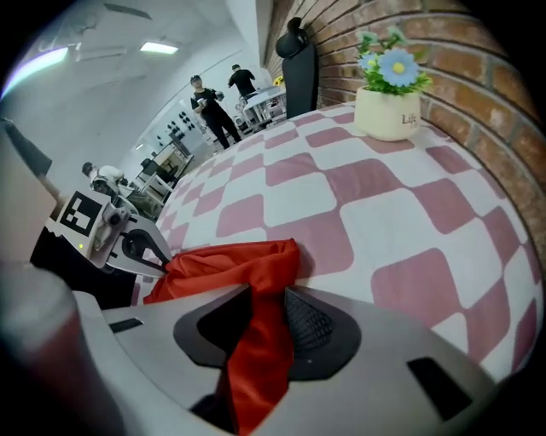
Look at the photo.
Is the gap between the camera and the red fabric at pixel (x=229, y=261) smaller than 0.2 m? Yes.
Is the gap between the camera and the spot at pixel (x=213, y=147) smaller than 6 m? Yes.
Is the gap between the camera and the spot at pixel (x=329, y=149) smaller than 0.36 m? Yes.
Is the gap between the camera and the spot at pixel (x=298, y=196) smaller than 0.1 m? No.
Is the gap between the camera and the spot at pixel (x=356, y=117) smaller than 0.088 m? No.
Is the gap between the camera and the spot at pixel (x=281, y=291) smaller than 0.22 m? Yes.
